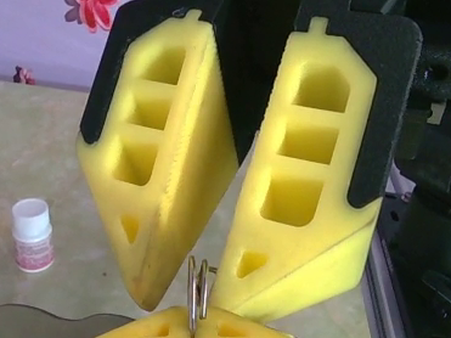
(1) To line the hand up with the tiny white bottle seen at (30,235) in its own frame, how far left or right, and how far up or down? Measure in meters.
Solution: In the gripper frame, pointing the fingers straight at the tiny white bottle seen at (30,235) calls for a shift of 0.118 m to the left and 0.148 m down.
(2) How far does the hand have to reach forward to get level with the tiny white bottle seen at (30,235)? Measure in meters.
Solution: The tiny white bottle seen at (30,235) is 0.202 m ahead.
